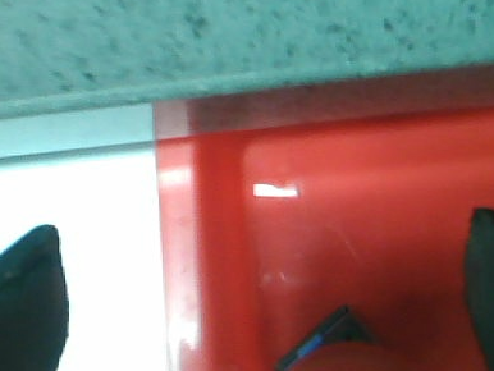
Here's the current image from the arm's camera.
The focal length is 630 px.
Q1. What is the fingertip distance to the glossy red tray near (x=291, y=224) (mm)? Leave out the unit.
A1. 98

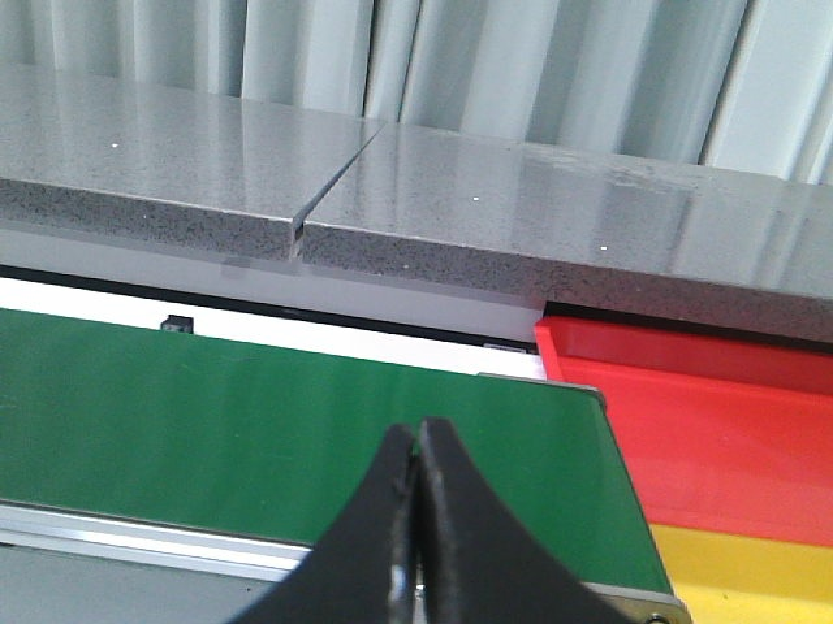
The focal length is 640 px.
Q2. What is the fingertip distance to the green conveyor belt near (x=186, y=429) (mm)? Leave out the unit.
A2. 223

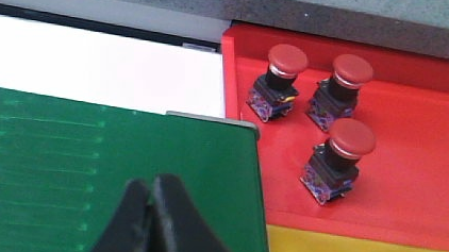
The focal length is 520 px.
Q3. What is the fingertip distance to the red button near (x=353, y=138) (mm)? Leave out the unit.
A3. 353

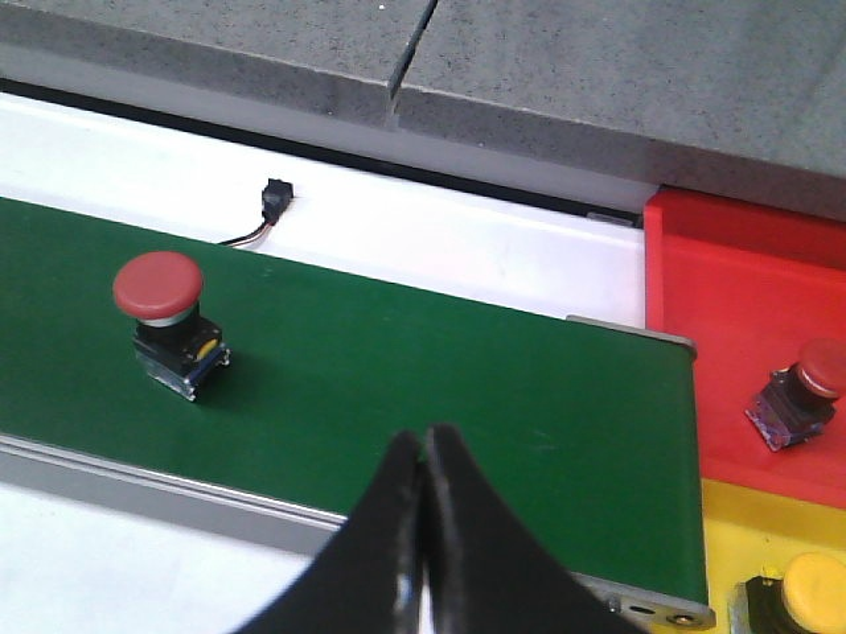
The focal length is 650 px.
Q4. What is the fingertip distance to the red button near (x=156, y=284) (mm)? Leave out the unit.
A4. 214

